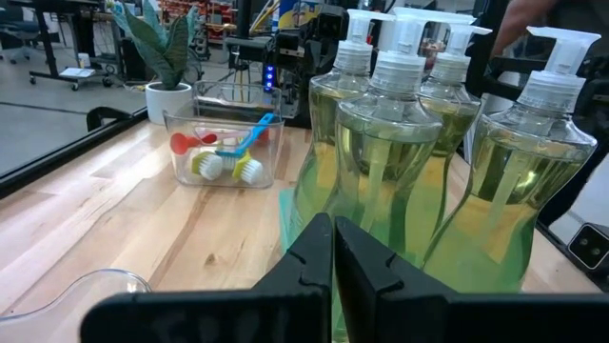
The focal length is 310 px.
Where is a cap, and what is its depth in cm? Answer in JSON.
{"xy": [553, 89], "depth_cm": 16.8}
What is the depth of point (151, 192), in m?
0.404
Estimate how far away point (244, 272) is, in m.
0.306
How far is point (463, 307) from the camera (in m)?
0.036
